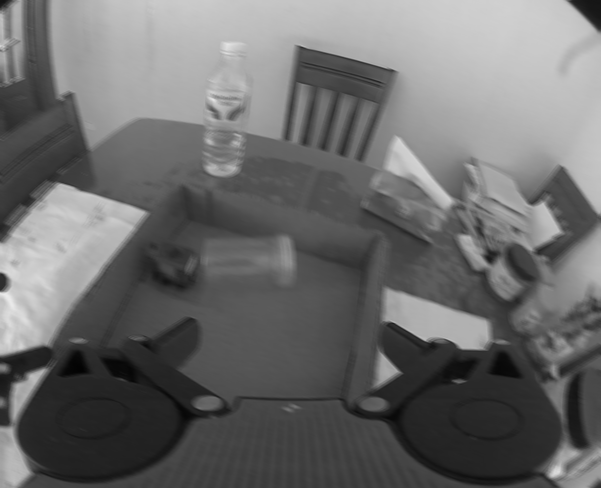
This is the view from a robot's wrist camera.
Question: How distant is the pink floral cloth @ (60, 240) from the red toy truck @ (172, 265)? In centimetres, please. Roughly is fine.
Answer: Approx. 23 cm.

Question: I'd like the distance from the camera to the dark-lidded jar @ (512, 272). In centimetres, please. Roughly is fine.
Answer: Approx. 33 cm.

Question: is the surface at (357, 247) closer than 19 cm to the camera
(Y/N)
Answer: N.

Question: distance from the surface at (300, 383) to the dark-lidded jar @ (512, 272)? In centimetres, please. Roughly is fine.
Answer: Approx. 35 cm.

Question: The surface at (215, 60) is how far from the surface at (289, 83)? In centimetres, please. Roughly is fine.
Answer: Approx. 35 cm.

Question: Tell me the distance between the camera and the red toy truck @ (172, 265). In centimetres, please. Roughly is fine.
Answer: Approx. 25 cm.

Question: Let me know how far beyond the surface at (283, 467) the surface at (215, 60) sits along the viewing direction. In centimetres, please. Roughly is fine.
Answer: Approx. 93 cm.

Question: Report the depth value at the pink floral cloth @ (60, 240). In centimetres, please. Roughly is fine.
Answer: Approx. 30 cm.

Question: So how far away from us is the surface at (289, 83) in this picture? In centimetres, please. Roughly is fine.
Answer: Approx. 100 cm.

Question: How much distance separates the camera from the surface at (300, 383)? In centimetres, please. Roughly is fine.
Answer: Approx. 24 cm.

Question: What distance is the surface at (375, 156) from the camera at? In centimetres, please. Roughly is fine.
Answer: Approx. 115 cm.

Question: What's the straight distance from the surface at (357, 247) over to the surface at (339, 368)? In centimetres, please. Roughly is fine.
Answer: Approx. 14 cm.

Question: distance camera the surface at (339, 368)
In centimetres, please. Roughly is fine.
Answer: Approx. 25 cm.

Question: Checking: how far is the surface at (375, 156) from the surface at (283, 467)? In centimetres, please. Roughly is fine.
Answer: Approx. 127 cm.

